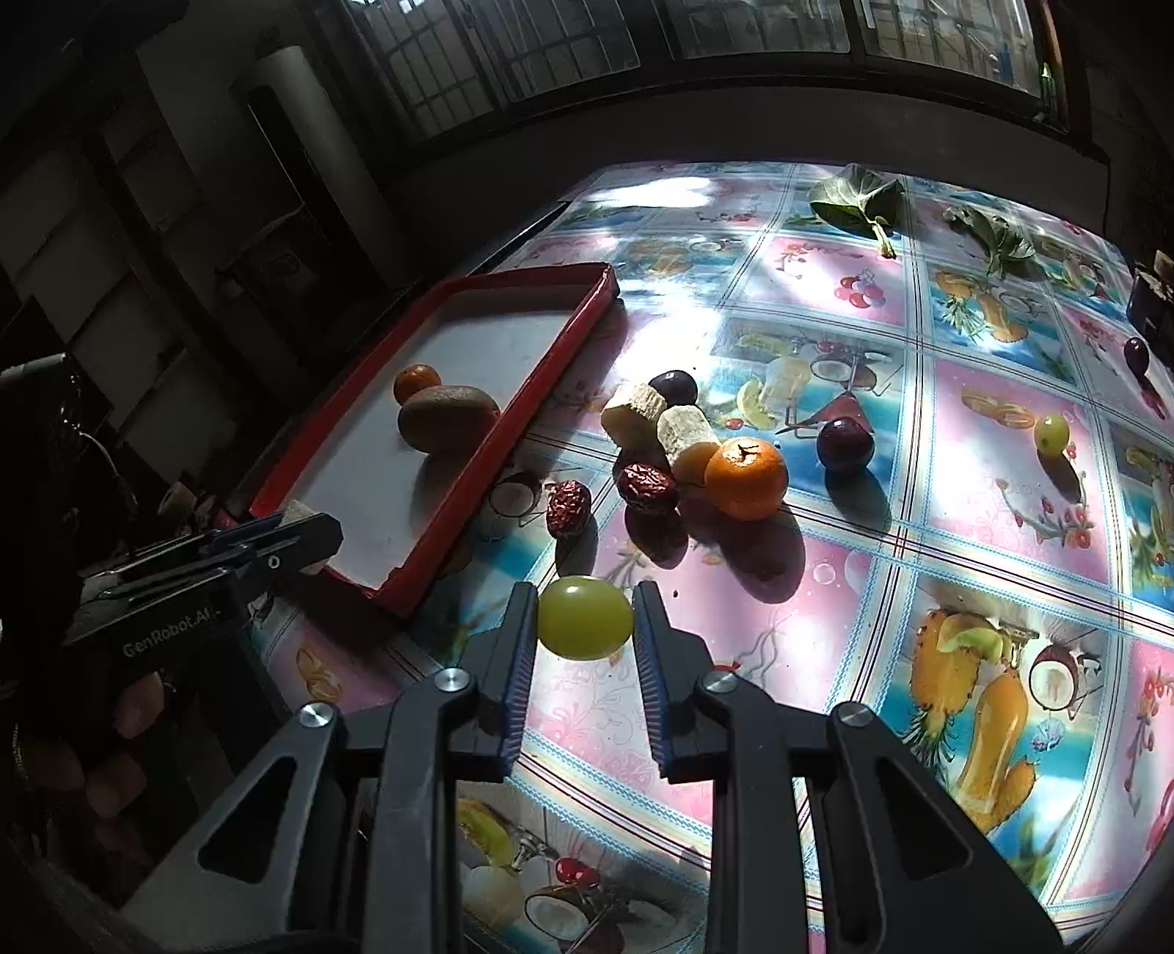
How many cm is the kiwi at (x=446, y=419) from the camera along each axis? The axes are x right, y down, z forward; give signed x, y, z. -7.6, -3.7, 24.6
With the camera at the origin and axes x right, y down, z forward, what are the coordinates of the green grape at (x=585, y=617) in cm? 0.1, 3.4, 11.1
